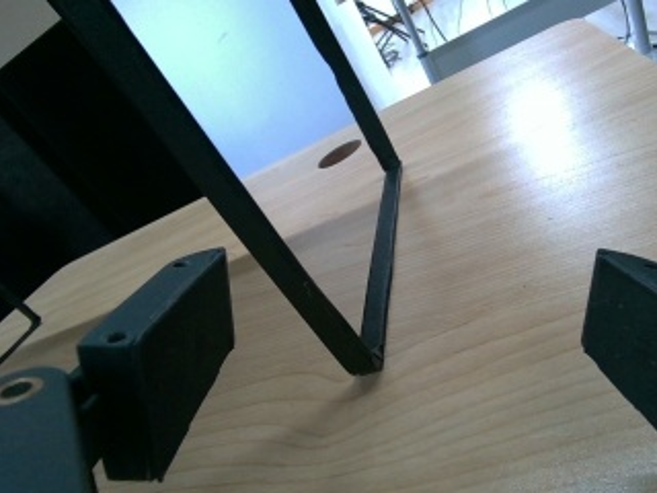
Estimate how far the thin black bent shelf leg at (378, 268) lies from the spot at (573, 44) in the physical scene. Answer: The spot at (573, 44) and the thin black bent shelf leg at (378, 268) are 279 mm apart.
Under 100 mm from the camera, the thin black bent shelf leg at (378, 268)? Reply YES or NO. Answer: NO
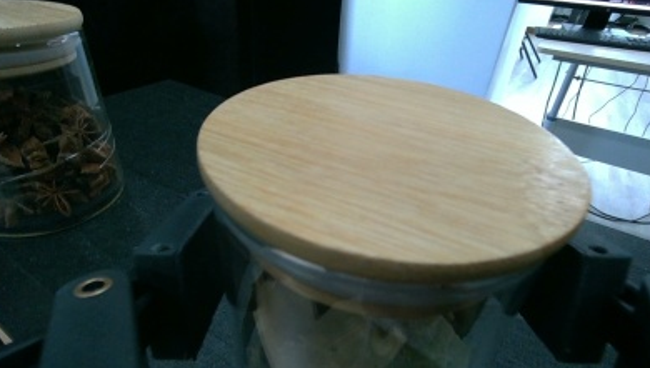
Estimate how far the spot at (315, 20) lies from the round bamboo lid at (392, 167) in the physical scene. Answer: The round bamboo lid at (392, 167) and the spot at (315, 20) are 1553 mm apart.
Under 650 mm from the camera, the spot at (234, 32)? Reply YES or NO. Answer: NO
